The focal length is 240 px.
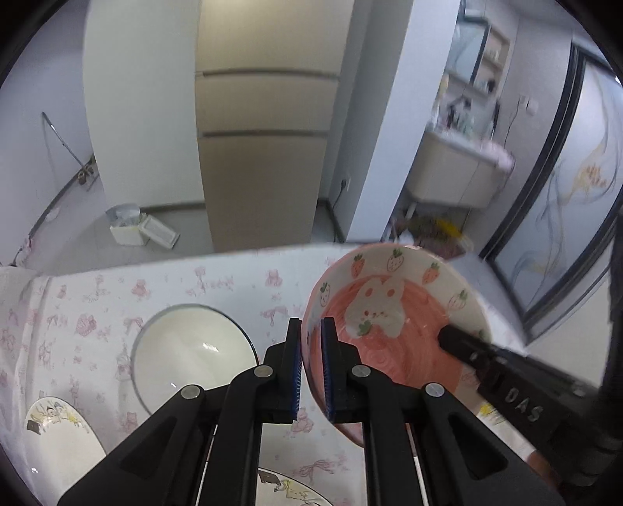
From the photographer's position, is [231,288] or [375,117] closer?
[231,288]

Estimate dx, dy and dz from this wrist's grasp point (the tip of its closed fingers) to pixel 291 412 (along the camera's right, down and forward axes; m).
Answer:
(-0.006, 0.014, -0.064)

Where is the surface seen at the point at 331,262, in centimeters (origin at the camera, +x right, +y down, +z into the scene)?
(3.1, 0.0, 38.0)

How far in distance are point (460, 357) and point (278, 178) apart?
0.964 m

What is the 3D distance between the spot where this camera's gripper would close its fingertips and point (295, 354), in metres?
0.037

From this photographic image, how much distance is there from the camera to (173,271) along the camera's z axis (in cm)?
32.0

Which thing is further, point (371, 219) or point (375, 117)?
point (371, 219)

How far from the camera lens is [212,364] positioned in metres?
0.211

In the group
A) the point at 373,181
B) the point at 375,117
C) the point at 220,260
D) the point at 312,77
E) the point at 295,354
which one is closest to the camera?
the point at 295,354

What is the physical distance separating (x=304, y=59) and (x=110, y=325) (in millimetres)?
904

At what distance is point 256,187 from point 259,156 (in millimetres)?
148

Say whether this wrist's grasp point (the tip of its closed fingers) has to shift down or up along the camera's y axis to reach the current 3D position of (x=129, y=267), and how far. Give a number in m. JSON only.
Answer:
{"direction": "up", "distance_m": 0.026}

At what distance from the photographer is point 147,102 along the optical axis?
0.900 m

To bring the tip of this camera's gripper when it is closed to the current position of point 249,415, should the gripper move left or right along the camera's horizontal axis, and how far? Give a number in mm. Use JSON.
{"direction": "left", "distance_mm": 17}

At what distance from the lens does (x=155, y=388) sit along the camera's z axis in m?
0.166

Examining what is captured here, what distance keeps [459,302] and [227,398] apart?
15.1 centimetres

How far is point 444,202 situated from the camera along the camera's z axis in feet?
4.325

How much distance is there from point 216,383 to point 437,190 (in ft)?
4.703

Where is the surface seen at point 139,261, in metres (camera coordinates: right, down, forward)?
(-1.031, -0.004, 1.163)

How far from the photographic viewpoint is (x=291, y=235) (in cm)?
122.5

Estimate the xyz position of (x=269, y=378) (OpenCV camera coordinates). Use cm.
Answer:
(-1.5, 4.1, 7.6)

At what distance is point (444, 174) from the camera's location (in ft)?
3.724

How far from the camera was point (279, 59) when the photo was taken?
589mm

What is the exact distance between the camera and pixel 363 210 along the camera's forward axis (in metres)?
1.287

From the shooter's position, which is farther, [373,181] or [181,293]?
[373,181]

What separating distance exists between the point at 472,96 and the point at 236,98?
160.6 centimetres

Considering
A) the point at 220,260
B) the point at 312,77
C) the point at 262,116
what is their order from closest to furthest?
the point at 220,260, the point at 312,77, the point at 262,116
